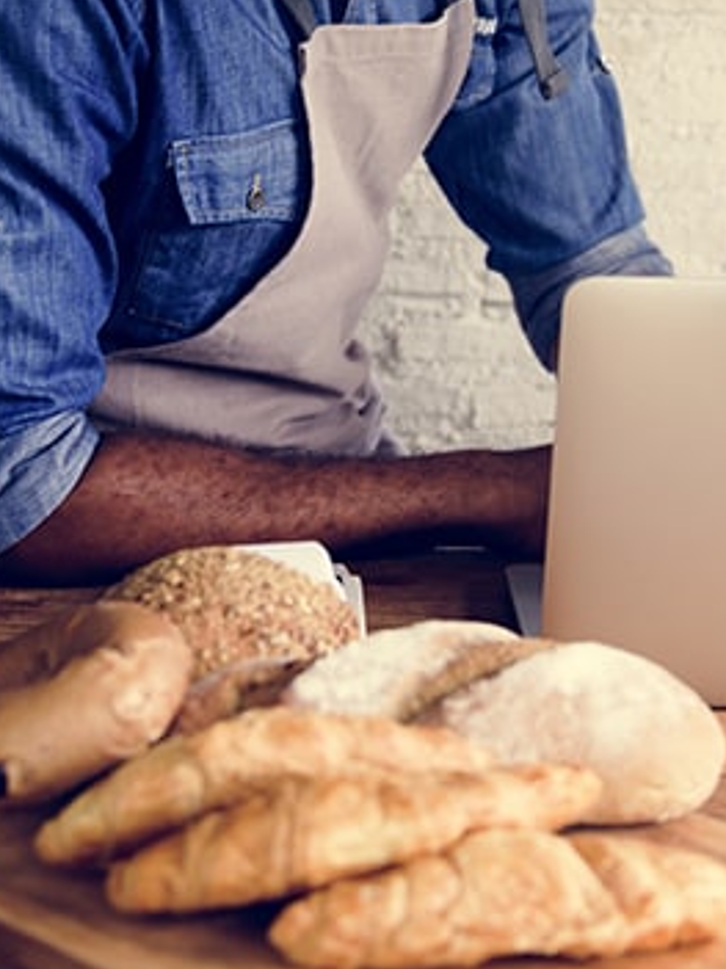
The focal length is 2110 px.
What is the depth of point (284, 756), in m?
0.799
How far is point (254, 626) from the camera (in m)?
1.010
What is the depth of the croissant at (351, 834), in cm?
75.7
